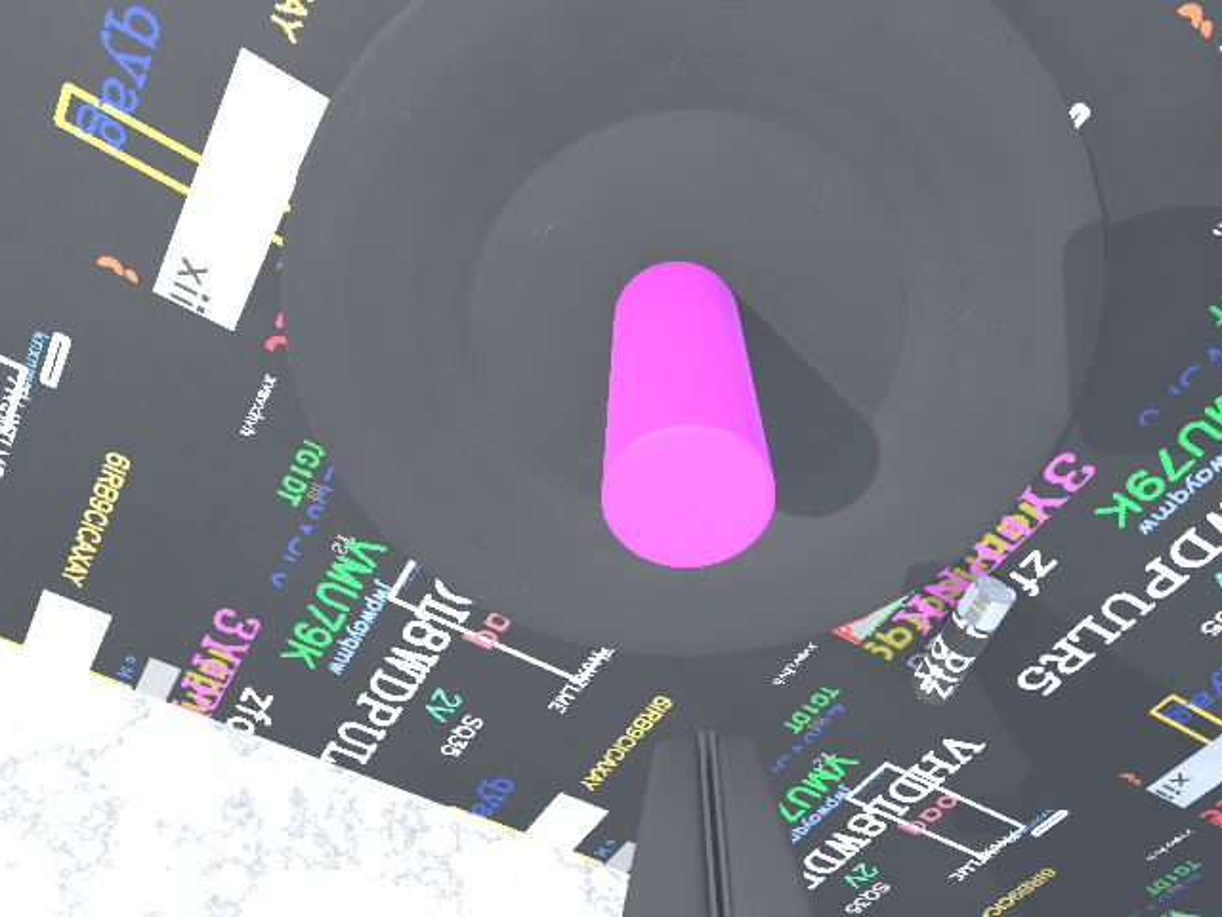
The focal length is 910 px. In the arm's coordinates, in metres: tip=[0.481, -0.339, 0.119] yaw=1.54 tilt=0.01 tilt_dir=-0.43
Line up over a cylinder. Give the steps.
Cylinder: at (684, 423)
Spot straight below the gripper: (685, 476)
Error right in the picture ~ 0.000 m
Error up in the picture ~ 0.011 m
Picture right, in the arm's axes = (cos(yaw), sin(yaw)) = (cos(1.54), sin(1.54)) = (0.031, 1.000)
Picture up, in the arm's axes = (-sin(yaw), cos(yaw)) = (-1.000, 0.031)
Move = error right * picture right + error up * picture up = 0.000 * (0.031, 1.000) + 0.011 * (-1.000, 0.031) = (-0.011, 0.000) m
Target = tip + move = (0.481, -0.339) + (-0.011, 0.000) = (0.470, -0.339) m
Length of the move = sqrt((-0.011)**2 + 0.000**2) = 0.011 m
Lined up to begin with (within 0.02 m)? 0.011 < 0.02, so yes
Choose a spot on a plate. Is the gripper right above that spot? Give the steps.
Plate: at (743, 163)
Spot straight below the gripper: (685, 476)
Error right in the picture ~ 0.017 m
Error up in the picture ~ 0.038 m
Picture right, in the arm's axes = (cos(yaw), sin(yaw)) = (cos(1.54), sin(1.54)) = (0.031, 1.000)
Picture up, in the arm's axes = (-sin(yaw), cos(yaw)) = (-1.000, 0.031)
Move = error right * picture right + error up * picture up = 0.017 * (0.031, 1.000) + 0.038 * (-1.000, 0.031) = (-0.037, 0.018) m
Target = tip + move = (0.481, -0.339) + (-0.037, 0.018) = (0.444, -0.321) m
Length of the move = sqrt((-0.037)**2 + 0.018**2) = 0.041 m
Lined up (within 0.02 m)? 0.041 >= 0.02, so no
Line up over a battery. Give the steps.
Battery: at (961, 639)
Spot straight below the gripper: (685, 476)
Error right in the picture ~ 0.101 m
Error up in the picture ~ -0.118 m
Picture right, in the arm's axes = (cos(yaw), sin(yaw)) = (cos(1.54), sin(1.54)) = (0.031, 1.000)
Picture up, in the arm's axes = (-sin(yaw), cos(yaw)) = (-1.000, 0.031)
Move = error right * picture right + error up * picture up = 0.101 * (0.031, 1.000) + (-0.118) * (-1.000, 0.031) = (0.121, 0.097) m
Target = tip + move = (0.481, -0.339) + (0.121, 0.097) = (0.602, -0.242) m
Length of the move = sqrt(0.121**2 + 0.097**2) = 0.155 m
Lined up to begin with (within 0.02 m)? 0.155 >= 0.02, so no
